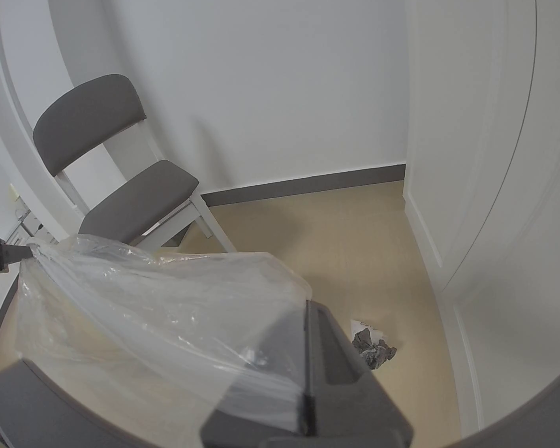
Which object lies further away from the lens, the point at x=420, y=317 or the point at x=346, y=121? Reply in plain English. The point at x=346, y=121 is farther.
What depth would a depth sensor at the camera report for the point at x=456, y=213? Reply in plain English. Its depth is about 32.6 centimetres.
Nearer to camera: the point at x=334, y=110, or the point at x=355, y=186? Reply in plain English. Should be the point at x=334, y=110.
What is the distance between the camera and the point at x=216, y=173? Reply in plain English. About 99.6 centimetres from the camera.
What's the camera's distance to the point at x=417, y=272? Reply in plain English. Around 56.8 centimetres.
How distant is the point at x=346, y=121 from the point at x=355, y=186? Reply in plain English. Looks like 33.1 centimetres.
